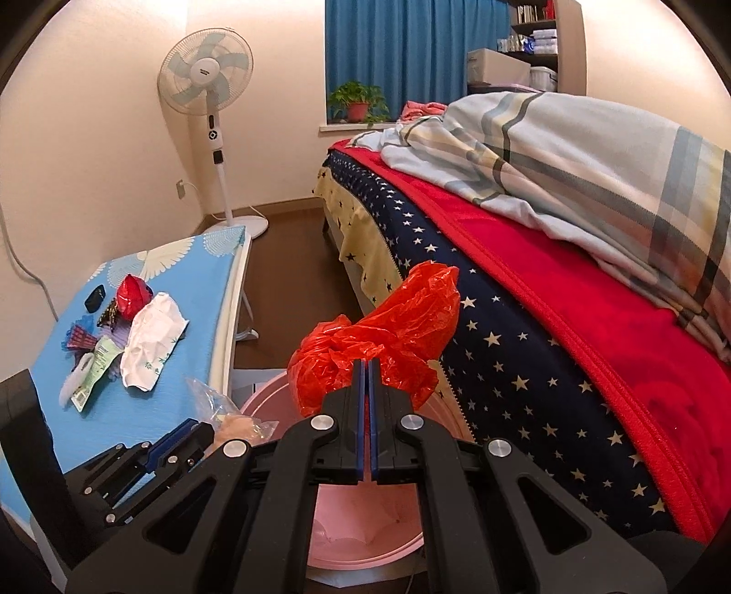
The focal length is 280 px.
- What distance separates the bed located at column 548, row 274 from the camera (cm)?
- Approximately 20.0 centimeters.
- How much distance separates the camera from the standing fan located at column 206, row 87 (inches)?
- Maybe 31.3 inches.
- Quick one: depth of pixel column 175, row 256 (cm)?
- Roughly 50.5 centimeters.
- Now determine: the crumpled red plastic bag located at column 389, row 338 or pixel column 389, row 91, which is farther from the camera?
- I'd go with pixel column 389, row 91.
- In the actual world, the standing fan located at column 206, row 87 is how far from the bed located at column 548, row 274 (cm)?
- They're about 136.0 centimeters apart.
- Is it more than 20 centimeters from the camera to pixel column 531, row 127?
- Yes
